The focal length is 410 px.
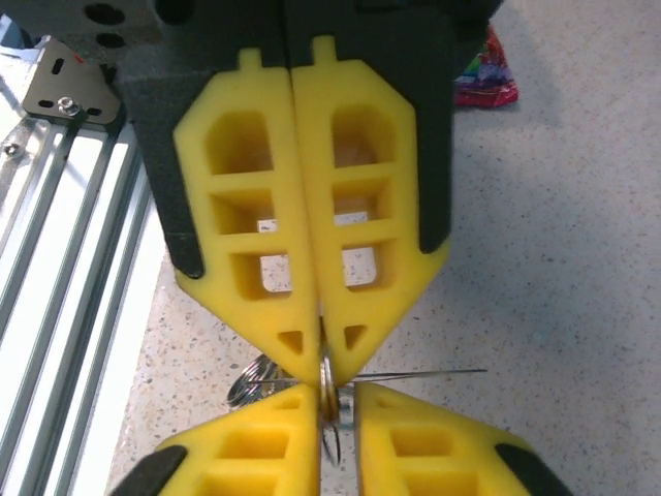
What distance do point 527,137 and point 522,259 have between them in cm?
11.7

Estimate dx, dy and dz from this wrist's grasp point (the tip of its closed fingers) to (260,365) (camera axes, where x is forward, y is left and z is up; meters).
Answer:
(0.173, 0.048, -0.040)

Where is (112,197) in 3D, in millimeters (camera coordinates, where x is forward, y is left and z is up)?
(293, 161, 40)

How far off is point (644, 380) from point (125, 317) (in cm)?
37.9

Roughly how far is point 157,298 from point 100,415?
0.259 feet

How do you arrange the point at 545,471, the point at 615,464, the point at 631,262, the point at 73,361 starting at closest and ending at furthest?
the point at 545,471 < the point at 73,361 < the point at 615,464 < the point at 631,262

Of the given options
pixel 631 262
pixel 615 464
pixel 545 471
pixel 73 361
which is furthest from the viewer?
pixel 631 262

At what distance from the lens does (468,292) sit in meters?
0.305

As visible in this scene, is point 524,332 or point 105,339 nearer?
point 105,339

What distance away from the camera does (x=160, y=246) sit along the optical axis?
289 millimetres

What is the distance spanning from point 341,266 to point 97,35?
6.5cm

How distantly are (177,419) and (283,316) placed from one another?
21.5 centimetres

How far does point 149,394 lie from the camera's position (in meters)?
0.255

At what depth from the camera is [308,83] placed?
6.5cm

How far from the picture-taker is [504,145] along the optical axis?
35.2 cm

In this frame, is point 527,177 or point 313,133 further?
point 527,177

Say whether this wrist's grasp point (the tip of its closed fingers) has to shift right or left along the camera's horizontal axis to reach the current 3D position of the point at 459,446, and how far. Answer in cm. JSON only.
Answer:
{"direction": "right", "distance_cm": 2.0}

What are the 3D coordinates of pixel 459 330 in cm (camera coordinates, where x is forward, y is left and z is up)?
(29.5, -9.3, -5.7)

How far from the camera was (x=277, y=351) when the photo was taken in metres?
0.082

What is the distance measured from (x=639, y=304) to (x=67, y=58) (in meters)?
0.494

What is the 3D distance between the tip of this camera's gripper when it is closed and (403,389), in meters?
0.199

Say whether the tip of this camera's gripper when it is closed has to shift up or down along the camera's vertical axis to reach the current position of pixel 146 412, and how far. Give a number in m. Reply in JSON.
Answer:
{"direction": "down", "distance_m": 0.066}

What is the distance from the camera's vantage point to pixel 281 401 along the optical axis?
8.1 cm

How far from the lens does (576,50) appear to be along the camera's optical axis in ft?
1.315

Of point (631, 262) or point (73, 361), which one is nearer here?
point (73, 361)

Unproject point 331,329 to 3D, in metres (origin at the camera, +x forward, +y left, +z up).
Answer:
(0.081, 0.000, -0.015)

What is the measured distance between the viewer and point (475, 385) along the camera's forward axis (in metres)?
0.284
